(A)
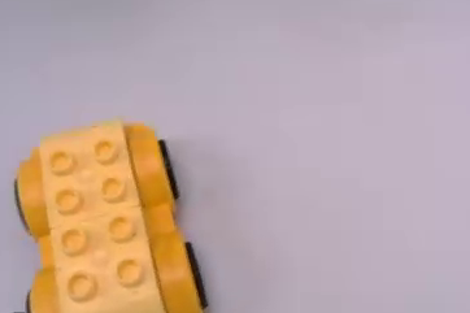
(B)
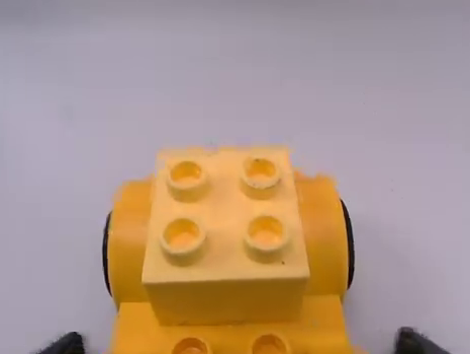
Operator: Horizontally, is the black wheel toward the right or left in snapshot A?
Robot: Left
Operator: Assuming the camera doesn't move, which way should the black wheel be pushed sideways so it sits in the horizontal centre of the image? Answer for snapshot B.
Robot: Left
